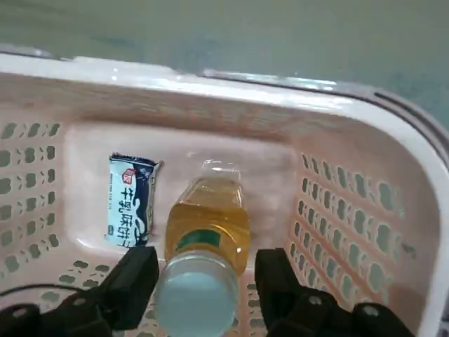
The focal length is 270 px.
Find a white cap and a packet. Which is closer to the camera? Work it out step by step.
White cap: pixel (197, 289), depth ≈ 11.6 cm
Packet: pixel (131, 173), depth ≈ 25.7 cm
Compare the depths: 11.6 < 25.7
Answer: white cap
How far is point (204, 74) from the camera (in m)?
0.106
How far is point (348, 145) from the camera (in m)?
0.149
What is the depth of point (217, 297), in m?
0.117
